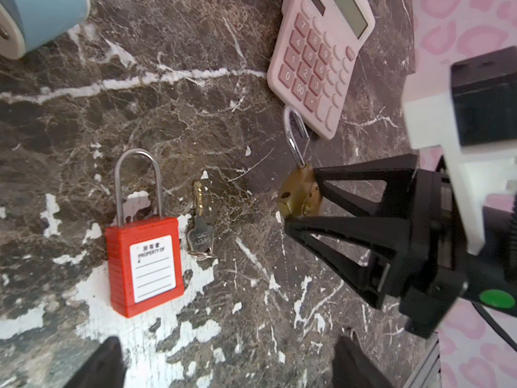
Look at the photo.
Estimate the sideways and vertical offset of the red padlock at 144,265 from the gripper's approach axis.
1.7 inches left, then 1.2 inches down
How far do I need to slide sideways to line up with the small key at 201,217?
0.6 inches left
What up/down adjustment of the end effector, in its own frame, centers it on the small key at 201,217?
1.5 inches down
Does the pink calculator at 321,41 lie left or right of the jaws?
Right
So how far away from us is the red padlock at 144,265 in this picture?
Approximately 6.8 inches
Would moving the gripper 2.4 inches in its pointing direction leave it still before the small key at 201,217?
Yes
